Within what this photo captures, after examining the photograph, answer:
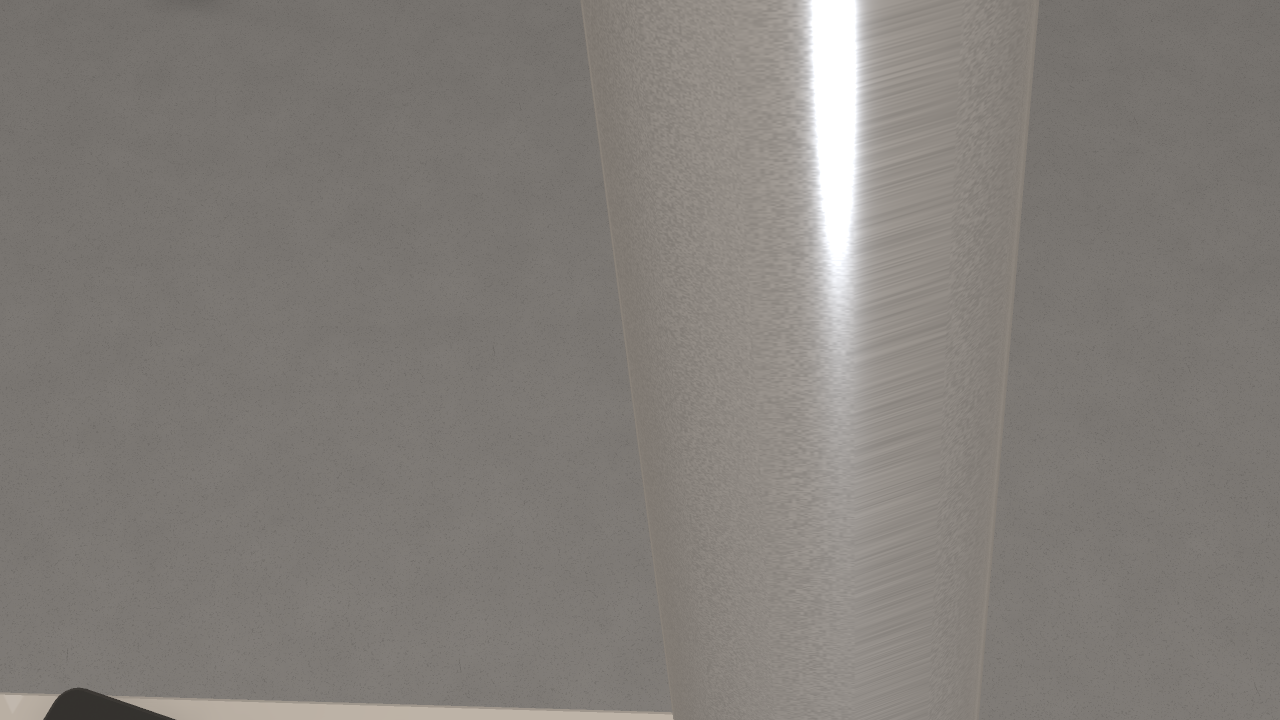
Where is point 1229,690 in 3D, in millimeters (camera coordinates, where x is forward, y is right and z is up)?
(1546, 563, -316)

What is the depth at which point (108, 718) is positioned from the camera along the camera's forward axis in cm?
73.2

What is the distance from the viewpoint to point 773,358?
27.9 cm

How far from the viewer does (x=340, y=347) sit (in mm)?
1792

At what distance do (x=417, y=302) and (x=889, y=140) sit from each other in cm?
160.8

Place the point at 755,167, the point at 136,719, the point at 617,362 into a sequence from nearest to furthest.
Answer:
1. the point at 755,167
2. the point at 136,719
3. the point at 617,362

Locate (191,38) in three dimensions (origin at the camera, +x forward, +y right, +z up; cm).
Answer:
(209.2, -58.0, 41.6)

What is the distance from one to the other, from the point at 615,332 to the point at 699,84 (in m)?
1.56

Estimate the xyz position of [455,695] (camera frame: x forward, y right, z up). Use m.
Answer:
(1.543, -0.176, -0.320)

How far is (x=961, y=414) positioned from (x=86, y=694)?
1.830ft

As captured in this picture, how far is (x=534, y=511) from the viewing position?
166.6cm

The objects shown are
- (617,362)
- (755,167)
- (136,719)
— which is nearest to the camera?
(755,167)

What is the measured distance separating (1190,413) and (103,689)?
1.15 meters

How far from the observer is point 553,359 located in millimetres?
1782

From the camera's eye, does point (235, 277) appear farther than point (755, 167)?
Yes

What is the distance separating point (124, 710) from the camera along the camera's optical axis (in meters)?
0.73

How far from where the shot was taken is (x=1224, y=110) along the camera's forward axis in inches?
79.29

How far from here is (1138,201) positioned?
192.3 cm

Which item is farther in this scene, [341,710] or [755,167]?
[341,710]

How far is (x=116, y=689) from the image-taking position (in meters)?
1.55

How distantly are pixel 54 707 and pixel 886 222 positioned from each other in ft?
1.95

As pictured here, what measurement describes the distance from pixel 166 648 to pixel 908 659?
53.33 inches

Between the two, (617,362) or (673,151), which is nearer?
(673,151)
